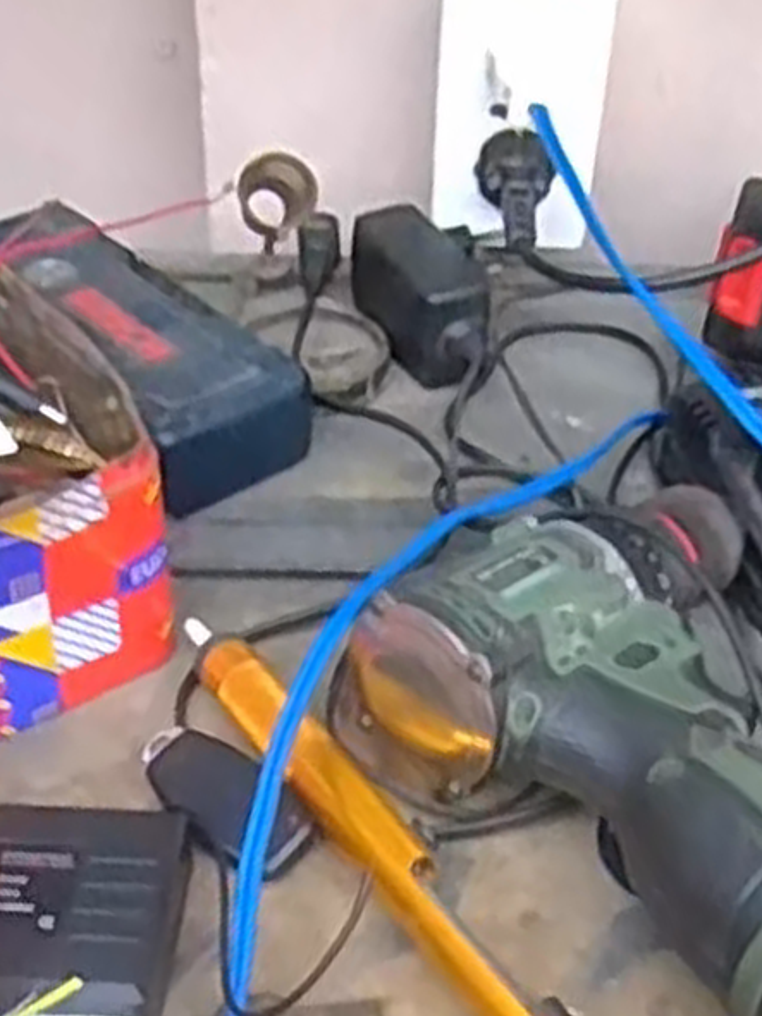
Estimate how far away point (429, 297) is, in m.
0.555
